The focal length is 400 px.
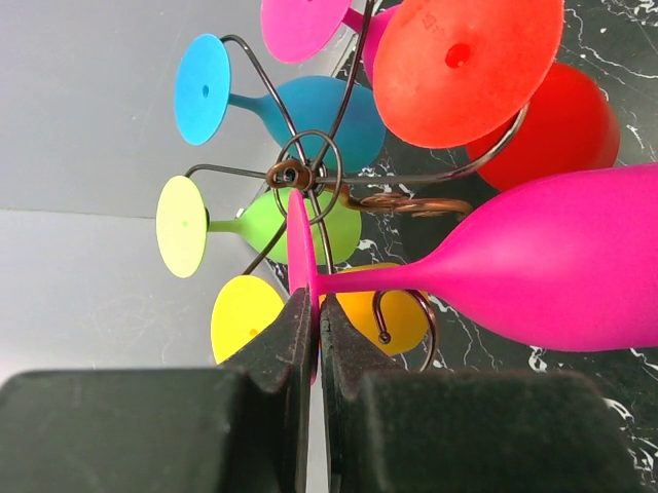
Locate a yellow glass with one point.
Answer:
(247,318)

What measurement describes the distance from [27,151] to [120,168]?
0.391 feet

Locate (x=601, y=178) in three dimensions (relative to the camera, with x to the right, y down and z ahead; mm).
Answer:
(110, -28, 157)

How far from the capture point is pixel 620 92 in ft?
1.291

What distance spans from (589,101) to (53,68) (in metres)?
0.543

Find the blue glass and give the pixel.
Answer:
[314, 108]

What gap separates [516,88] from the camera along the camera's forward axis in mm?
138

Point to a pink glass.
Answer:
[303,26]

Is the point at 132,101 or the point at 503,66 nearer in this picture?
the point at 503,66

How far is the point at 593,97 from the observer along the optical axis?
0.230 meters

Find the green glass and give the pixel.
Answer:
(344, 232)

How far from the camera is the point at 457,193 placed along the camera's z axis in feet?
1.618

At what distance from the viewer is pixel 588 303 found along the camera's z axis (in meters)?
0.145

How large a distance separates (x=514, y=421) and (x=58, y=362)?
1.747 ft

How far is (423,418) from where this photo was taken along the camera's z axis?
0.031m

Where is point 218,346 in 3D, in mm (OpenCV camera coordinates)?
(-67, 64, 262)

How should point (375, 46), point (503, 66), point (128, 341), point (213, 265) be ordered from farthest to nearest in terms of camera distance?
point (213, 265)
point (128, 341)
point (375, 46)
point (503, 66)

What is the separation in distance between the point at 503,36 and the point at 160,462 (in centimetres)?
16.5

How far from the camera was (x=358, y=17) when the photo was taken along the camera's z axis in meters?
0.228

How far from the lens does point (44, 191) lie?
1.855 ft

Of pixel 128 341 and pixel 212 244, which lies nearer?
pixel 128 341

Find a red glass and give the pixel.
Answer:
(468,67)
